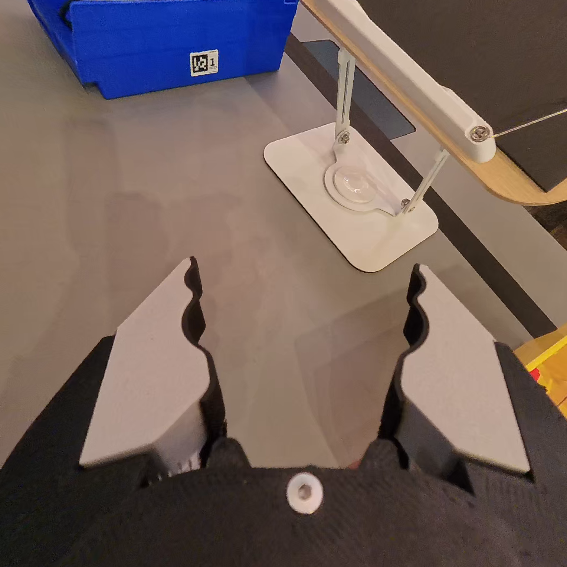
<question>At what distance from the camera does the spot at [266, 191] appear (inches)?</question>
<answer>14.8 in</answer>
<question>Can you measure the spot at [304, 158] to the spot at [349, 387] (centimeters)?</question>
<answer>30.1 cm</answer>
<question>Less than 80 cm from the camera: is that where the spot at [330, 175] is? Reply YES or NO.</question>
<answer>YES</answer>
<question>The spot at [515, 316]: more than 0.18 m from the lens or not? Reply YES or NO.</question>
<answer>YES</answer>
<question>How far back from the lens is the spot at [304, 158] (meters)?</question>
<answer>0.411 m</answer>
